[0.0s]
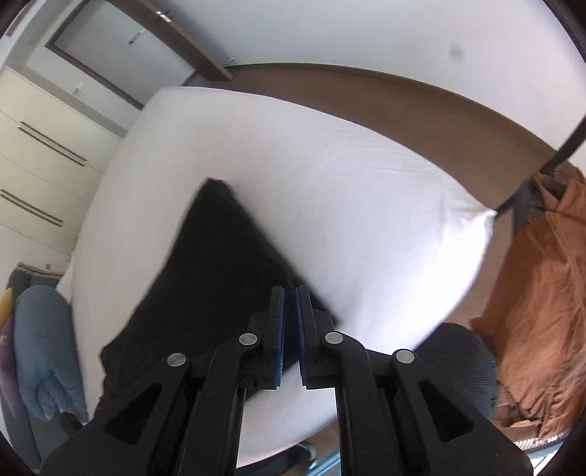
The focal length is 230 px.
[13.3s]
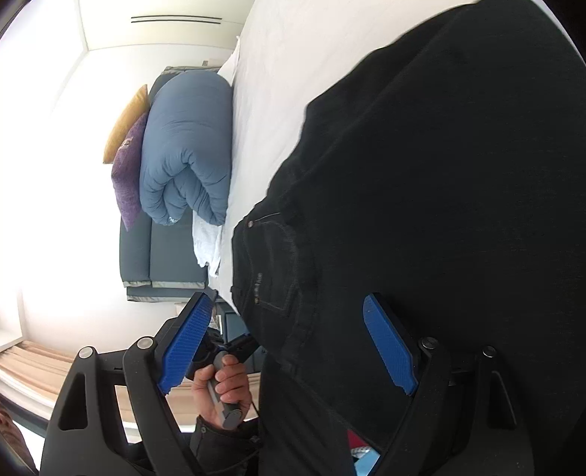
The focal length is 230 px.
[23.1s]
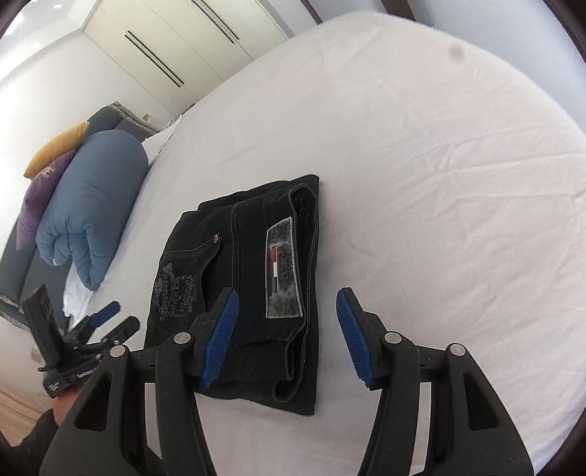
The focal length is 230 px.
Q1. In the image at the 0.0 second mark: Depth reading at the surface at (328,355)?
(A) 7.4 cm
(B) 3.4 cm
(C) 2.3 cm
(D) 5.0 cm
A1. A

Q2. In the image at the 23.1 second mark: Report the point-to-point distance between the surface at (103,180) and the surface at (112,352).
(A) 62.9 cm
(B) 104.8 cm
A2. B

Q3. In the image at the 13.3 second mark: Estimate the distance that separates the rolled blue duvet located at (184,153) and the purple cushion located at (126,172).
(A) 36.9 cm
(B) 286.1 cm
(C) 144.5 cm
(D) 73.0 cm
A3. A

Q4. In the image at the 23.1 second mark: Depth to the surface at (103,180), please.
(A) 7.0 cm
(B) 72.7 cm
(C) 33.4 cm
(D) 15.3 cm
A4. B

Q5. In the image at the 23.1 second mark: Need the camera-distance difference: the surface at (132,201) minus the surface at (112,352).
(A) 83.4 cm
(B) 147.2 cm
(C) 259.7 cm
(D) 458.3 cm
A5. A

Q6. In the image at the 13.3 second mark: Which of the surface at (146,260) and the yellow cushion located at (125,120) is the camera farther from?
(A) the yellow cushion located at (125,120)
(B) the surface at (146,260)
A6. B

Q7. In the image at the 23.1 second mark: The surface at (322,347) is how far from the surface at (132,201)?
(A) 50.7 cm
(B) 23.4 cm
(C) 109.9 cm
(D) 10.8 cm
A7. C

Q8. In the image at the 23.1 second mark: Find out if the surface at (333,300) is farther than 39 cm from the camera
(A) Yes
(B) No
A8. B

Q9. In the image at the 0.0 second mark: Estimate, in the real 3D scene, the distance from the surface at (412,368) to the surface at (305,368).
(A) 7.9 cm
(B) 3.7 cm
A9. B

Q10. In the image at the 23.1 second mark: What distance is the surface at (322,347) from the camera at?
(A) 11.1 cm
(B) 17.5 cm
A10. B

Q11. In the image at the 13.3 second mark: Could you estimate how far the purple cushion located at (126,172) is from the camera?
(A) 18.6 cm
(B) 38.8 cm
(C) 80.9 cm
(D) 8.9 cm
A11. C

